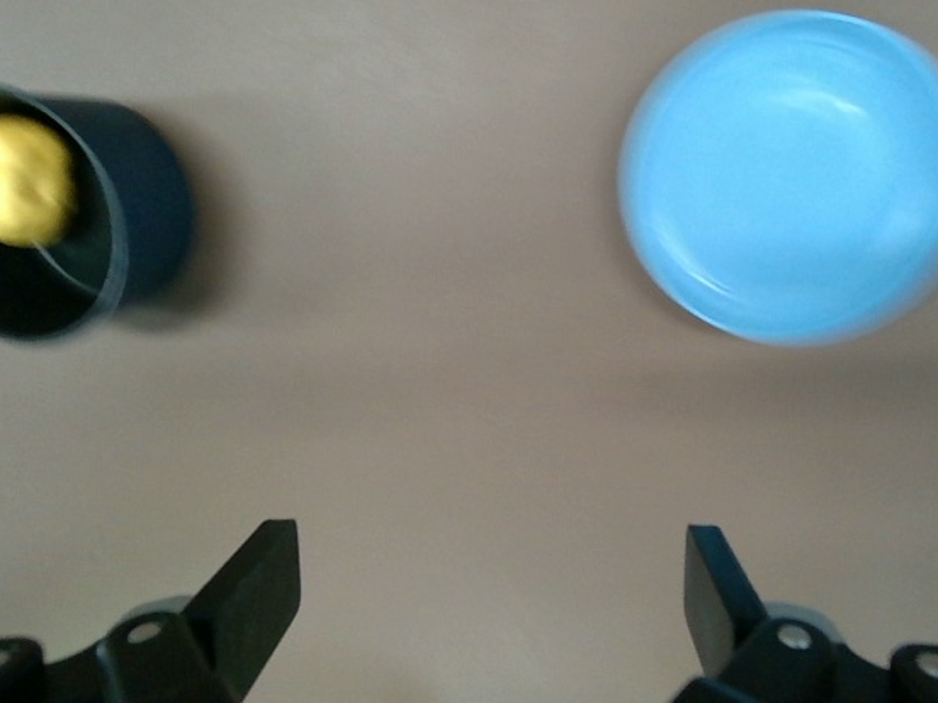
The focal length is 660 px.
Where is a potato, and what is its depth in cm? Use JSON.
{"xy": [28, 180], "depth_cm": 43.6}
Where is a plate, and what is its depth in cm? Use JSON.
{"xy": [801, 177], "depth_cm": 41.3}
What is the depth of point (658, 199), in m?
0.423
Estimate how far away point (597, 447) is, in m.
0.486
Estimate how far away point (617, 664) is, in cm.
53.0
